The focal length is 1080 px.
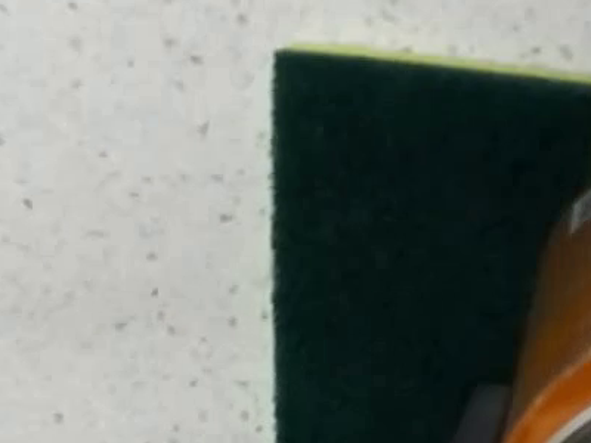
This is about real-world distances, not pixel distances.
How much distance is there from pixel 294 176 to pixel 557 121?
0.192 feet

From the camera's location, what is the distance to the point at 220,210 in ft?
0.865

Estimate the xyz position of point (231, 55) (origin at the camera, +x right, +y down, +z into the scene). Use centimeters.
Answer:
(-1.3, -3.6, 25.1)

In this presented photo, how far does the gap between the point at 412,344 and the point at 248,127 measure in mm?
62

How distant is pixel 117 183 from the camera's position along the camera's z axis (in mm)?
270

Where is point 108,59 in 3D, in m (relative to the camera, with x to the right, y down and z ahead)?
(-0.041, -0.036, 0.261)

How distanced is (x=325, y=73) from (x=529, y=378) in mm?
110

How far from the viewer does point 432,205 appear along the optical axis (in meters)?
0.230

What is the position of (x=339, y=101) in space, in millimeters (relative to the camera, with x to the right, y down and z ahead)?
(10, -25, 231)

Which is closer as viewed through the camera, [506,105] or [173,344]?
[506,105]

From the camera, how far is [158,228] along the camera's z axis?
271mm

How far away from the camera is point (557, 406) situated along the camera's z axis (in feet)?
0.392

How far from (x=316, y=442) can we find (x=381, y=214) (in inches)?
2.41

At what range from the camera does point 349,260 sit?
0.241 metres

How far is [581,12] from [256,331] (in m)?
0.109

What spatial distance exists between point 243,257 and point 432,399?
0.057 metres

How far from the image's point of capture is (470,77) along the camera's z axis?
0.220 metres

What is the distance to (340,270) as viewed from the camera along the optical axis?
0.243 meters

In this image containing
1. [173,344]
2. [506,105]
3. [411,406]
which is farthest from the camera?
[173,344]

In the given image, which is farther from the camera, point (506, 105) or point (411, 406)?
point (411, 406)

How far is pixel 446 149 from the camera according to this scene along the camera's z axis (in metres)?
0.225

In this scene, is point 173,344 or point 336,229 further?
point 173,344

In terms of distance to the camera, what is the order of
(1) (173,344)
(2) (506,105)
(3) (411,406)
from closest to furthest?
1. (2) (506,105)
2. (3) (411,406)
3. (1) (173,344)
